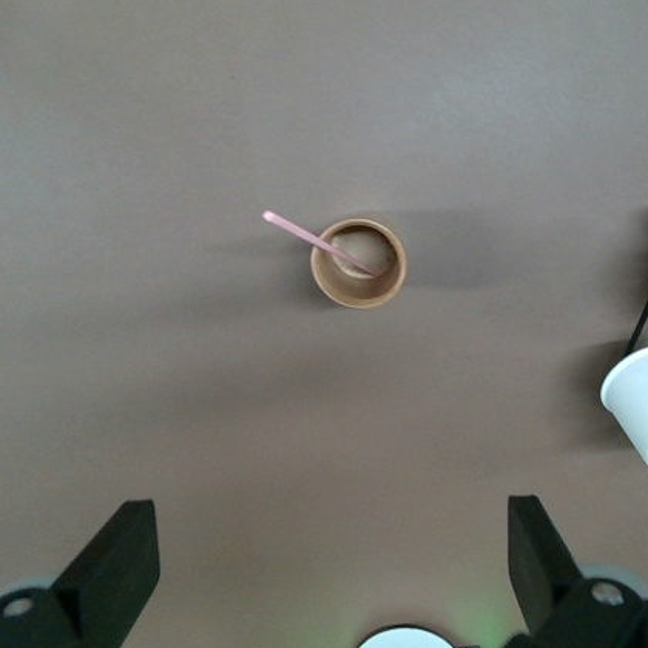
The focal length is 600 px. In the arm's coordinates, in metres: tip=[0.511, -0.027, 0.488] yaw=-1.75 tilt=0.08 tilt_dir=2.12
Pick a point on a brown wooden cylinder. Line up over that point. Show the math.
Brown wooden cylinder: at (358, 264)
Going straight down, the gripper lands at: (384, 278)
Offset right in the picture ≈ -0.027 m
Offset up in the picture ≈ 0.009 m
Picture right, in the arm's axes = (cos(yaw), sin(yaw)) = (cos(-1.75), sin(-1.75)) = (-0.178, -0.984)
Picture up, in the arm's axes = (-sin(yaw), cos(yaw)) = (0.984, -0.178)
Move = offset right × picture right + offset up × picture up = -0.027 × (-0.178, -0.984) + 0.009 × (0.984, -0.178) = (0.014, 0.025) m
Target = tip + move = (0.511, -0.027) + (0.014, 0.025) = (0.525, -0.002) m
Distance to move = √(0.014² + 0.025²) = 0.029 m
Lined up already (within 0.02 m)? 0.029 ≥ 0.02, so no
